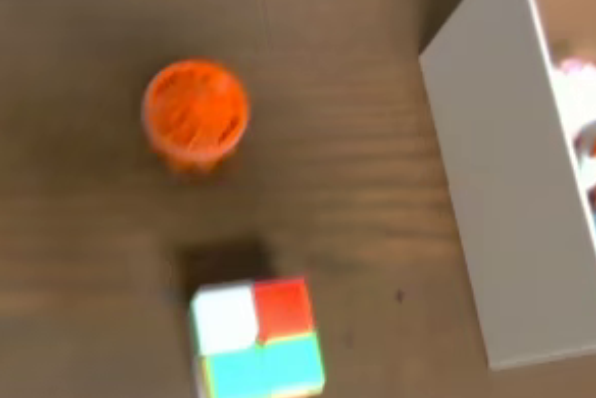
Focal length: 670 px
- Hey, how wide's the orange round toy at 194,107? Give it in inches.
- 2.2 inches
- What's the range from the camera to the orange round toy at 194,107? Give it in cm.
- 33.1 centimeters
